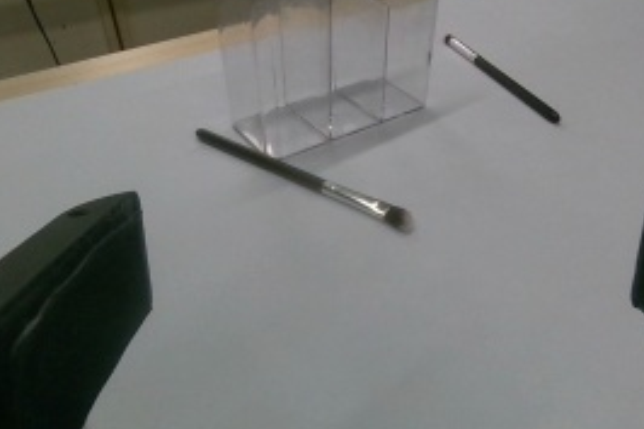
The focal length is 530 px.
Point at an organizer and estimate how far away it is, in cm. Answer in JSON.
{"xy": [325, 13], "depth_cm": 28.0}
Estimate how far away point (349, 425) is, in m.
0.186
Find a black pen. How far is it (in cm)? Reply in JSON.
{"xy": [458, 47], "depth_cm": 44.6}
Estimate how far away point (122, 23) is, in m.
1.451
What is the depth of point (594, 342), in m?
0.214
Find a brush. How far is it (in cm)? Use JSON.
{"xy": [386, 212], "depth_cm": 27.5}
